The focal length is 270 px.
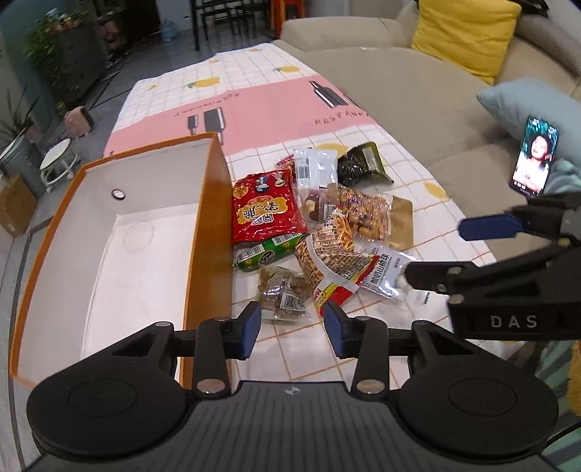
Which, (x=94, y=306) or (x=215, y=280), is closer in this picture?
(x=215, y=280)

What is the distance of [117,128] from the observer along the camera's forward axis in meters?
0.592

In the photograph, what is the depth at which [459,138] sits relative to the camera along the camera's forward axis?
1.544 feet

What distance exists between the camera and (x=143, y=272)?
31.7 centimetres

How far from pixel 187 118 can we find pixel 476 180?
24.32 inches

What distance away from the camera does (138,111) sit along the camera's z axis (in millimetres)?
633

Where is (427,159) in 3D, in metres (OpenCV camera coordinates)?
(0.254, -0.143, 0.447)

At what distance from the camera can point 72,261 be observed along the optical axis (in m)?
0.264

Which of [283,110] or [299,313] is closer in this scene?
[299,313]

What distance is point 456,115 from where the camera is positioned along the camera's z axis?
515 millimetres

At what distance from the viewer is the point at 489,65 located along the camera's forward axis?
62.2 cm

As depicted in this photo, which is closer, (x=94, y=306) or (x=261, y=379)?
(x=261, y=379)

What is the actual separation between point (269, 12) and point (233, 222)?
3.128m

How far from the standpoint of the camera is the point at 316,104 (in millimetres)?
537

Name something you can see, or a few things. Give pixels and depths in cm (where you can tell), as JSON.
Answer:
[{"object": "beige sofa", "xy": [392, 94], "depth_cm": 57.4}, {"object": "pale blue pillow", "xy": [524, 105]}, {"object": "yellow cushion", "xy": [469, 32]}]

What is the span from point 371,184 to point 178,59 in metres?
3.072

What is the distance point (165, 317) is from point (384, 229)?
0.281 m

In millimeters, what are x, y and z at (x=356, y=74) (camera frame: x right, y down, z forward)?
(184, -455, 651)
